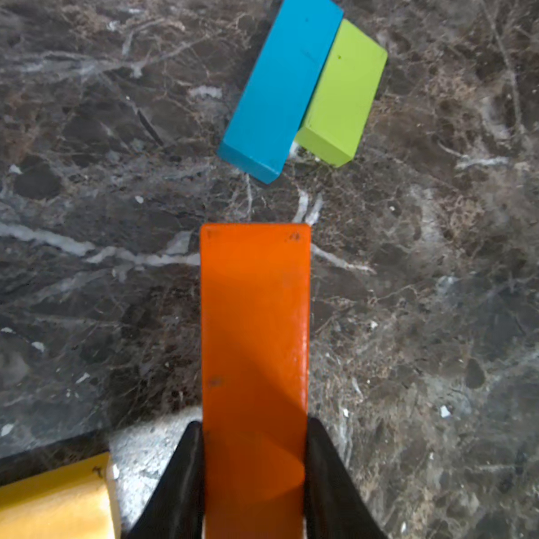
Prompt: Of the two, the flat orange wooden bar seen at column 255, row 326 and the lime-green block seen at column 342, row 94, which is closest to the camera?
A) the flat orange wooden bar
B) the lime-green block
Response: A) the flat orange wooden bar

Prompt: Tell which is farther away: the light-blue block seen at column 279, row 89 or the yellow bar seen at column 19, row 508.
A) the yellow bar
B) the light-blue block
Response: B) the light-blue block

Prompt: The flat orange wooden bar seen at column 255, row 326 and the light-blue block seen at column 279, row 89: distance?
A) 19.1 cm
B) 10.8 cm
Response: B) 10.8 cm

